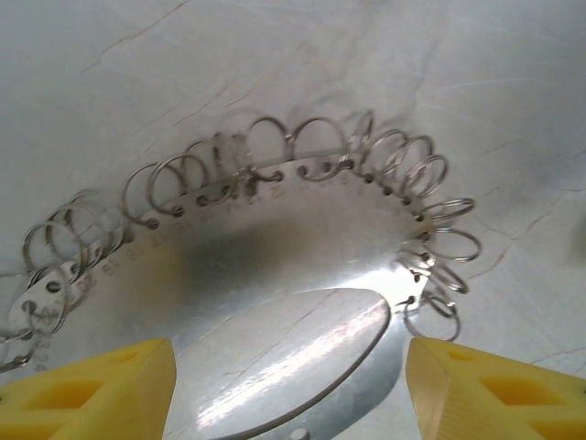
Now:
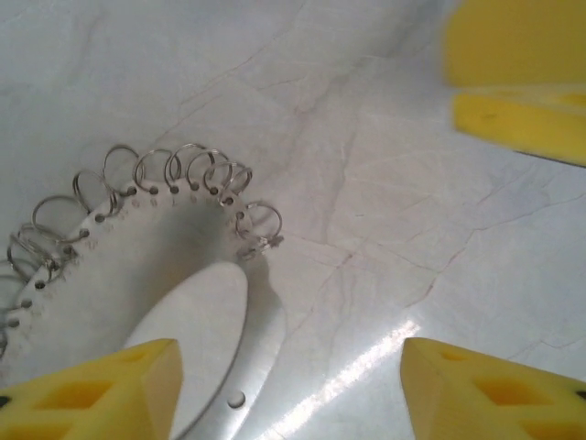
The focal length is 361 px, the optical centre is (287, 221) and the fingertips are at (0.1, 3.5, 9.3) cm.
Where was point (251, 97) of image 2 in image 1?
out of view
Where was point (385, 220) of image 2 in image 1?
[458, 165]
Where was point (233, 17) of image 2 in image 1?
out of view
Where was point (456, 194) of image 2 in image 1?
[550, 141]
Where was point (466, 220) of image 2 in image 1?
[557, 177]
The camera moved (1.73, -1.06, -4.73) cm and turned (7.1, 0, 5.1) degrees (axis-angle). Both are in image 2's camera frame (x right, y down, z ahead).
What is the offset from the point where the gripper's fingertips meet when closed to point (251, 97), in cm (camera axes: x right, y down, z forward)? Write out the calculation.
In image 1: out of view, so can't triangulate
Depth ≈ 18.8 cm
Right of the camera = (x - centre x) · depth / focal length = (251 - 287) · 18.8 / 361 = -1.9 cm
Down from the camera = (y - centre y) · depth / focal length = (97 - 221) · 18.8 / 361 = -6.5 cm
Offset = (right, down, depth) - fingertips = (-1.9, -6.5, 18.8) - (0.1, 3.5, 9.3) = (-2.0, -10.0, 9.5) cm
Between the fingers? no
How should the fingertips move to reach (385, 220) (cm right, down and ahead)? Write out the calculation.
In image 1: (458, 165)
Lens distortion: small
Corrected for the turn = (458, 165) rotated by (-7.1, 0, -5.1) degrees = (452, 195)
Parallax in x = 452 - 385 = 67 px
Pixels from centre = 452 - 287 = 165 px
Depth = (focal length · move right - pixels from centre · move ahead) / parallax = (361 · 1.73 - 165 · (-4.73)) / 67 = (624.53 - (-780.45)) / 67 = 1404.98 / 67 = 21.0 cm
Right of the camera = (x - centre x) · depth / focal length = (385 - 287) · 21.0 / 361 = 5.7 cm
Down from the camera = (y - centre y) · depth / focal length = (220 - 221) · 21.0 / 361 = -0.1 cm
Offset = (right, down, depth) - fingertips = (5.7, -0.1, 21.0) - (0.1, 3.5, 9.3) = (5.6, -3.6, 11.7) cm
Between the fingers? no
